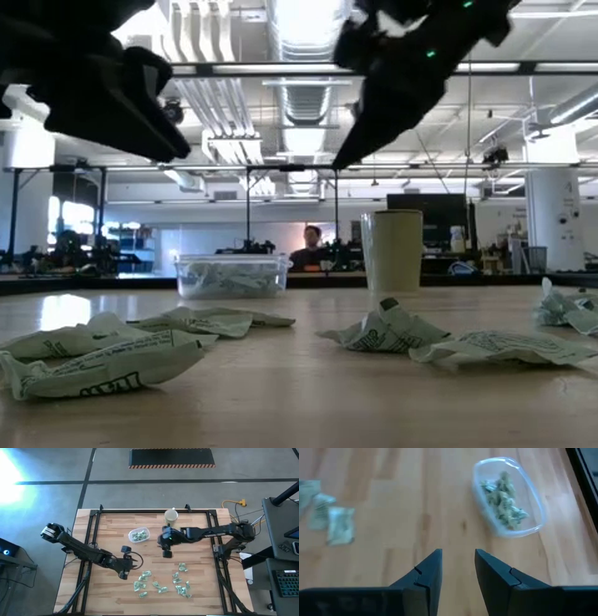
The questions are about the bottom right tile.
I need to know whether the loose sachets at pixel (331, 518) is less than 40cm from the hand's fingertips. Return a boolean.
true
